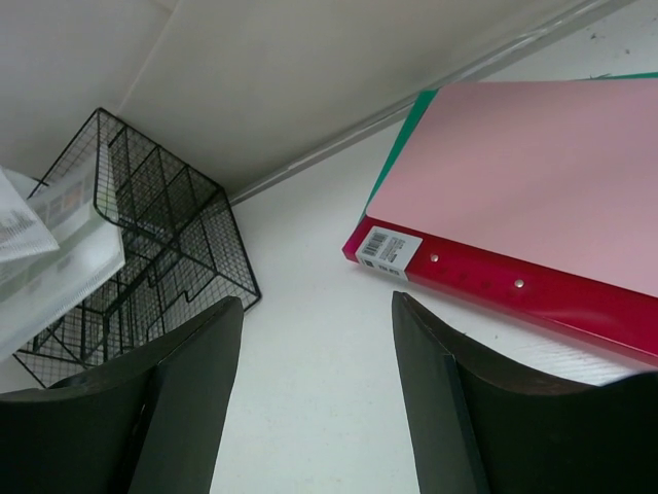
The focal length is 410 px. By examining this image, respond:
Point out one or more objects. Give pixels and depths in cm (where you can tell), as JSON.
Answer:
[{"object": "metal rail", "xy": [408, 102], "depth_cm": 57.8}, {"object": "binder", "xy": [535, 185], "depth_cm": 39.5}, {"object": "green folder", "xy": [410, 125], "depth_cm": 53.9}, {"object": "basket", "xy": [166, 227]}]

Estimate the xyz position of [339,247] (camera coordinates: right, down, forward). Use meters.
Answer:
(0.012, -0.003, 0.544)

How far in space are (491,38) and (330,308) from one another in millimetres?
402

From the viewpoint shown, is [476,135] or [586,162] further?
[476,135]

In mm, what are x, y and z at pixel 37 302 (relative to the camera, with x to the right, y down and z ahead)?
(-339, 60, 463)

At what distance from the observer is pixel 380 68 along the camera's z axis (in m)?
0.553

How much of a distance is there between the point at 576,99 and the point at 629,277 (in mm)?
216

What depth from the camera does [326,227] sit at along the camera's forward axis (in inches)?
22.56

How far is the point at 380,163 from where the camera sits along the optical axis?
56.0cm

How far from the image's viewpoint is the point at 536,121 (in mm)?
440

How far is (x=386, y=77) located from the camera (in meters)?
0.568

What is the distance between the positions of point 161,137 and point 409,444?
58.4cm

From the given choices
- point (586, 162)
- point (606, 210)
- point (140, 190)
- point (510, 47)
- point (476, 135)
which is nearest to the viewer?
point (606, 210)

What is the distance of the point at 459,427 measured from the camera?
73 millimetres

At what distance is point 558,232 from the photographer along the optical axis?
1.168 ft

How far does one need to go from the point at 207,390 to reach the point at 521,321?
340 millimetres

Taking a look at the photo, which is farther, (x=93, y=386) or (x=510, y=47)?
(x=510, y=47)

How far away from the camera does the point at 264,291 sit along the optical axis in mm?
599
